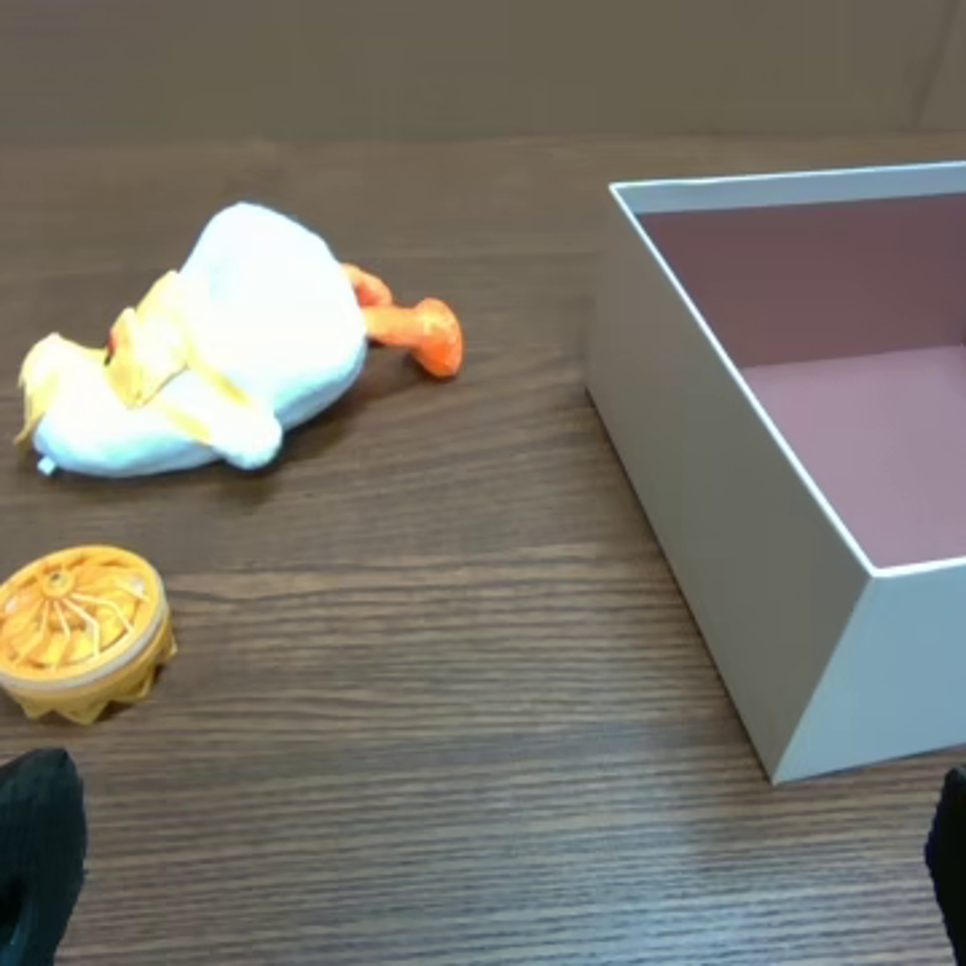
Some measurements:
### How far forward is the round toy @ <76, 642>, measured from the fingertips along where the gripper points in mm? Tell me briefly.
Roughly 129 mm.

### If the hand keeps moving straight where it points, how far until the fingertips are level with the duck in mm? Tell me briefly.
It's 220 mm.

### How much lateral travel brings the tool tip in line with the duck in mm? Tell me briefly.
Should be 99 mm to the left.

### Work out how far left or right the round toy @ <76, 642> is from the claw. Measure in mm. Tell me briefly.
Roughly 123 mm to the left for the round toy @ <76, 642>.

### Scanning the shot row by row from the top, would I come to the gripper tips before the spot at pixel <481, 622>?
No.

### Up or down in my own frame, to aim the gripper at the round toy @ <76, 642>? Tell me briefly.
Go down.

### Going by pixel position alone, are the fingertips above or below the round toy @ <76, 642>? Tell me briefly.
The fingertips appear below the round toy @ <76, 642> in the picture.

